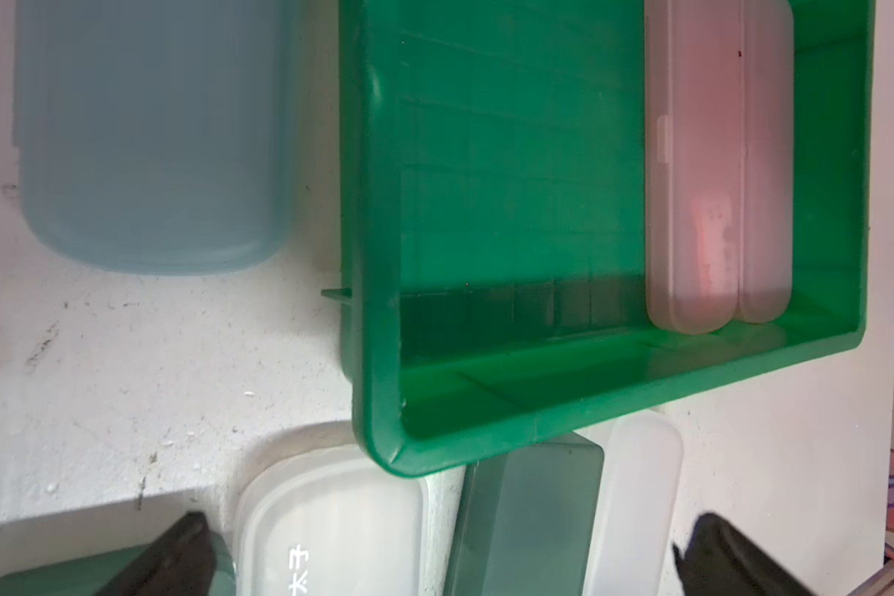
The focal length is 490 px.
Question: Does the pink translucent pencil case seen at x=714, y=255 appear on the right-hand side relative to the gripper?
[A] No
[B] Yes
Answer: [B]

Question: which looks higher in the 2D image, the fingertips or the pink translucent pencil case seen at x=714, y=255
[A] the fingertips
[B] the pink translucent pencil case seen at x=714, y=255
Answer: [B]

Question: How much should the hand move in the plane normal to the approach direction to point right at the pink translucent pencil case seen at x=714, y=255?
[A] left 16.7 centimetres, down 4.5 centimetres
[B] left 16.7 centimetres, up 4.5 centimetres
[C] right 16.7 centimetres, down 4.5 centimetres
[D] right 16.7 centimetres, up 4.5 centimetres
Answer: [C]

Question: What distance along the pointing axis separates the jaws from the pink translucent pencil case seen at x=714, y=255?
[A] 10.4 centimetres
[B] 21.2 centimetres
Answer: [B]

